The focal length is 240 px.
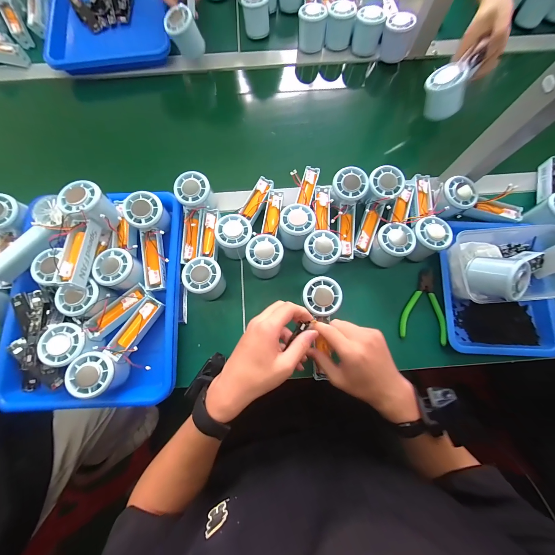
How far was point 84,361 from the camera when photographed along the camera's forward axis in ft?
1.084

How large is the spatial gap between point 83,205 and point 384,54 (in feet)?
2.178

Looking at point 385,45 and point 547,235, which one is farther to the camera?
point 385,45

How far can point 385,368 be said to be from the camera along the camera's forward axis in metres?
0.312

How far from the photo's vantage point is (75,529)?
912 mm

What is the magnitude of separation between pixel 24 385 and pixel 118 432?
0.435m

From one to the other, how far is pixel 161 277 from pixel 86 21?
2.112 feet

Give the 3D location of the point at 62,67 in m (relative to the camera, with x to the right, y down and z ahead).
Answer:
(-0.445, -0.435, 0.504)

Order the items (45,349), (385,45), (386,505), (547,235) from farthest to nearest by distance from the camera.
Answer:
(385,45), (547,235), (45,349), (386,505)

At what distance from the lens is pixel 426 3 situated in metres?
0.474

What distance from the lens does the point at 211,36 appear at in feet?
2.092

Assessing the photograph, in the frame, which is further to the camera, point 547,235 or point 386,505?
point 547,235

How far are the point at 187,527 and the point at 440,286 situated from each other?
45.7 centimetres

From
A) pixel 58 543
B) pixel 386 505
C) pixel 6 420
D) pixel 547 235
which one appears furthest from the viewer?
pixel 58 543

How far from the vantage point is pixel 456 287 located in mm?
387

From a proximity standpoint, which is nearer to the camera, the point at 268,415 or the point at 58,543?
the point at 268,415

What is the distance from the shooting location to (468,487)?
293 mm

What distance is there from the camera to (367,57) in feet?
1.814

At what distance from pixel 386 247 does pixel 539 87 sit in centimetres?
24.6

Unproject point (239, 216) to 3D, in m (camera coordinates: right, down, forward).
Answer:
(-0.061, -0.097, 0.391)

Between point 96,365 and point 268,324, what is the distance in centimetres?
24.3

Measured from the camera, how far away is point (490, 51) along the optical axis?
0.422 metres

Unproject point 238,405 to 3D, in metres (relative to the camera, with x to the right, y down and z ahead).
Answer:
(-0.044, 0.144, 0.273)
